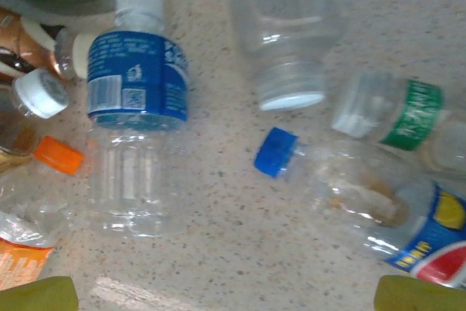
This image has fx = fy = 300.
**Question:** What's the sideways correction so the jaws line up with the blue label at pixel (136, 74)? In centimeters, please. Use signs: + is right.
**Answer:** -4.9

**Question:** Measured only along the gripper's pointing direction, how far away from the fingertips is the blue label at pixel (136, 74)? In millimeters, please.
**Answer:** 108

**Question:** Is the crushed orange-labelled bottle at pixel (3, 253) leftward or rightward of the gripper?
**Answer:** left

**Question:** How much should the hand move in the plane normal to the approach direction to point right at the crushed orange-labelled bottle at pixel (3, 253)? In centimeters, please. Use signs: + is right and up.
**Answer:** -14.2, -5.6

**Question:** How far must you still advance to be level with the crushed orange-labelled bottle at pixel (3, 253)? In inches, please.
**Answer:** 3.3

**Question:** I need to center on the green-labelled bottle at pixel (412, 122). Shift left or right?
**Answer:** right

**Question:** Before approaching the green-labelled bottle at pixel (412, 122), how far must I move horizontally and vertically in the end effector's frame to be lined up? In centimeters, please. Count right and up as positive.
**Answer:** 10.3, 2.8

